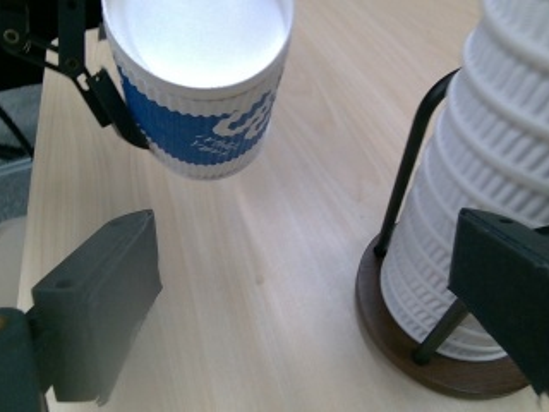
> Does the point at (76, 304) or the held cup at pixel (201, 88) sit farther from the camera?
The held cup at pixel (201, 88) is the more distant one.
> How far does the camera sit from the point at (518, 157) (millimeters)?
It's roughly 102 mm from the lens.
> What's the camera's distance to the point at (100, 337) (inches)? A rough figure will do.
Maybe 3 in.
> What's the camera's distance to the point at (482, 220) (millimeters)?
Close to 86 mm.
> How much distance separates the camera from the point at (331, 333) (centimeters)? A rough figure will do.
About 21 cm.
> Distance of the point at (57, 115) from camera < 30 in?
yes
